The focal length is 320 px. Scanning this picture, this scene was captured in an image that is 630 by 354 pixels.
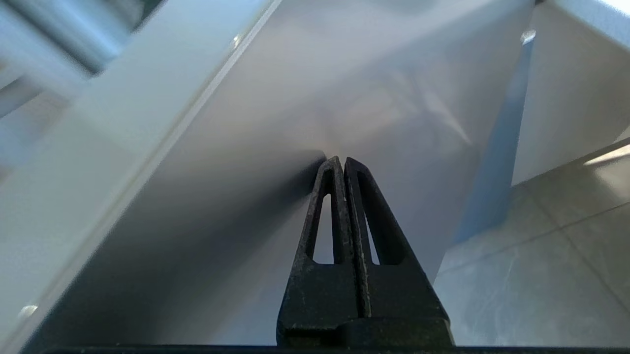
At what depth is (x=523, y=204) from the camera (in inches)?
40.74

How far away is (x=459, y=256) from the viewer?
1.05 m

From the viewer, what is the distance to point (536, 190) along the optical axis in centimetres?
103.5

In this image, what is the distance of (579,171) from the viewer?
100.9 centimetres

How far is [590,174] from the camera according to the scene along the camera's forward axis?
99.5 cm

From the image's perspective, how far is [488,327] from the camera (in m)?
0.93

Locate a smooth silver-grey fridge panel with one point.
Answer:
(374, 89)

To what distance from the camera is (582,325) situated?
0.85 m
